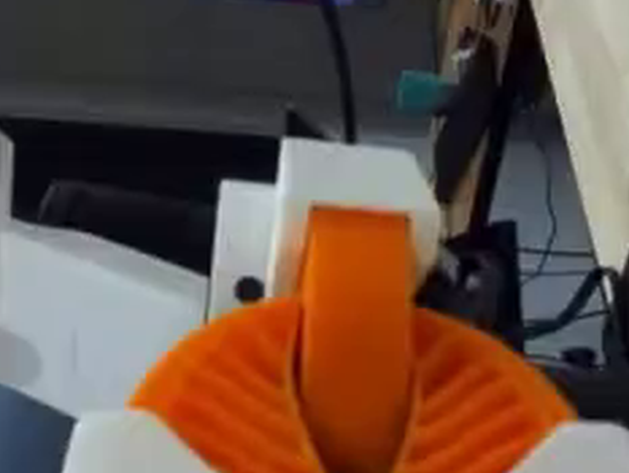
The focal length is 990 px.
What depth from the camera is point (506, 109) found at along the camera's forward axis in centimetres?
144.3

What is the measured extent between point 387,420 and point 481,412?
14 millimetres

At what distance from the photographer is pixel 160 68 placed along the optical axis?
129.43 inches

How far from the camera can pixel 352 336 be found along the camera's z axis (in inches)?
5.71

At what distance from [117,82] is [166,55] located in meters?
0.195

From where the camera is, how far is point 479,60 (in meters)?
1.483

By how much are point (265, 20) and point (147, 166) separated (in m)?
0.707

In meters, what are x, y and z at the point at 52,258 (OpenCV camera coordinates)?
(-0.083, 0.007, 0.316)

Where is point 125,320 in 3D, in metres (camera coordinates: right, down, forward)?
(-0.058, 0.026, 0.304)

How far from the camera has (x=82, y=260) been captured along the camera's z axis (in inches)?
12.27

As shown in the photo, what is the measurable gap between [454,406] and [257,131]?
3313mm

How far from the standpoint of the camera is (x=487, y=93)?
1.452m

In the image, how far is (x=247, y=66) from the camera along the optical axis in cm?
327.2

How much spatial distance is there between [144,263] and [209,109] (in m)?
3.102

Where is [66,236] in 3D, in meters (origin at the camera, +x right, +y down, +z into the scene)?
(-0.081, 0.000, 0.325)

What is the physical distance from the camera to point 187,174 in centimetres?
352.9

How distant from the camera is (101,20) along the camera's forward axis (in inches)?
125.29

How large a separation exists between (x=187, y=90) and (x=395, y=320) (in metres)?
3.255
